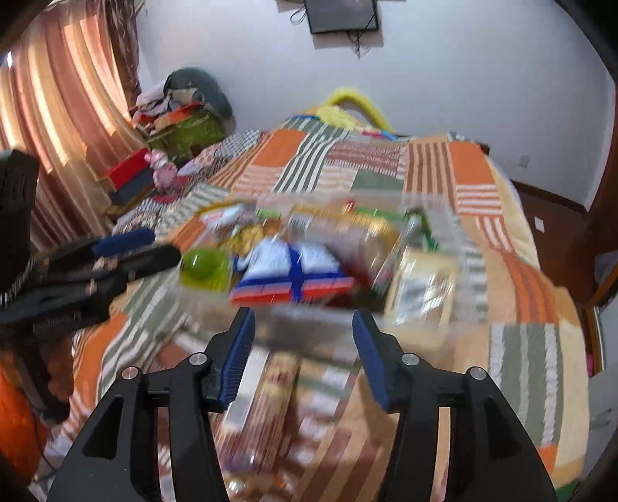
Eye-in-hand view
How far does the pink toy located at (162, 172) lie from the point of view of this shot?
(A) 0.658 m
(B) 0.930 m
(B)
Looking at this photo, what's the depth of the spot at pixel (245, 237)?
(A) 0.241 m
(B) 0.101 m
(C) 0.066 m
(D) 0.156 m
(A)
Please tell me the depth of the long biscuit pack located at (267, 409) as seen from the camera.
(A) 0.139 m
(B) 0.085 m
(A)
Estimate the distance between the camera and the spot at pixel (420, 294).
(A) 0.083 m
(B) 0.160 m
(C) 0.023 m
(D) 0.043 m
(B)
I want to know how far the spot at pixel (385, 71) is from the camera.
(A) 0.389 m
(B) 1.639 m
(C) 1.015 m
(D) 0.628 m
(C)
Who's closer to the camera, the spot at pixel (425, 124) or the spot at pixel (286, 339)?
(A) the spot at pixel (286, 339)
(B) the spot at pixel (425, 124)
(A)
Need depth of the spot at pixel (299, 89) from the camera.
(A) 1.272 m
(B) 2.139 m
(C) 6.051 m
(D) 3.598 m
(A)
Estimate, in the real 3D scene, the distance from the long biscuit pack located at (267, 409) to the pink toy located at (162, 172).
(A) 1.127 m
(B) 0.419 m
(C) 0.687 m
(D) 1.849 m
(A)
